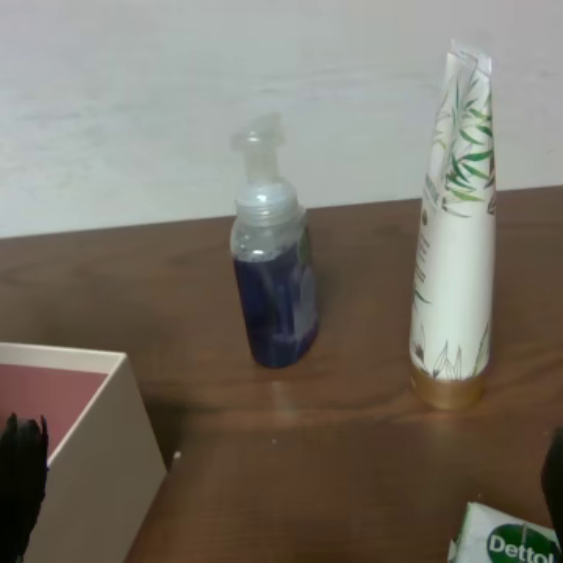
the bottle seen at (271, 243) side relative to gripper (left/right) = left
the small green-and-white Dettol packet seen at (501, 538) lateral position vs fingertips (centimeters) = 8.9 right
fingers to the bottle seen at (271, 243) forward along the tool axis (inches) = 9.2
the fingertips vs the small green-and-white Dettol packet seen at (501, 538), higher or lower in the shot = higher
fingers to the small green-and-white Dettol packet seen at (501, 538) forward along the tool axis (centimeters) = 7.9
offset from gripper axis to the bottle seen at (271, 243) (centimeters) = 1.5 left, 4.3 down
